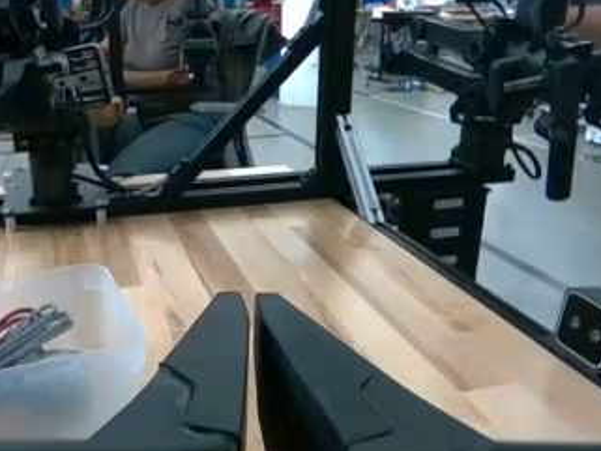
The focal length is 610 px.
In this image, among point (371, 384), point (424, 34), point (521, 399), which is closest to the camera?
point (371, 384)

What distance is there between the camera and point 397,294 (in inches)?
22.25

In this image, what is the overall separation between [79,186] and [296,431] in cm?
71.3

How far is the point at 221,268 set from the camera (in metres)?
0.600

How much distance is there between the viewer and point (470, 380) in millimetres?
444

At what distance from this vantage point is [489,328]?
0.515 metres

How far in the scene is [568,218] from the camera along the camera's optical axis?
320.6 centimetres

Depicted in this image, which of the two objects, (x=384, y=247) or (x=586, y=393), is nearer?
(x=586, y=393)

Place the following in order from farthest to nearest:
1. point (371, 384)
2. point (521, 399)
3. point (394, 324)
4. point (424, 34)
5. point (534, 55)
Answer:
point (424, 34) > point (534, 55) > point (394, 324) > point (521, 399) > point (371, 384)

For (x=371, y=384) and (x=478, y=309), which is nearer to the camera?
(x=371, y=384)

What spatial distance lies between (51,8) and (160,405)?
57.0cm

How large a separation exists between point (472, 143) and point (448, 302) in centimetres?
39.2

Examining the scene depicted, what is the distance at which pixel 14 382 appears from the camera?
12.28 inches

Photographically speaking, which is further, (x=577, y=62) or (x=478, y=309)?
(x=577, y=62)

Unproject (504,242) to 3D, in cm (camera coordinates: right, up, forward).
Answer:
(89.7, -7.3, 288.9)

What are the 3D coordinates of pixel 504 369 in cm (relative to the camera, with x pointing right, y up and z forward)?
(14.3, -10.3, 46.0)

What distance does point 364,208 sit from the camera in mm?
757

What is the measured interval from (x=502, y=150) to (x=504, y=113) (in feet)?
0.198

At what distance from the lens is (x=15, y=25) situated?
1.690 feet

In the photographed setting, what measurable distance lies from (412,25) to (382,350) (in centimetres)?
65.1

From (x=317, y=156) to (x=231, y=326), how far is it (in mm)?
730

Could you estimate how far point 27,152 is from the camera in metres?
0.665

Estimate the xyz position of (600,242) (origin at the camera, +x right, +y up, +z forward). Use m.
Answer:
(1.319, -0.073, 2.936)
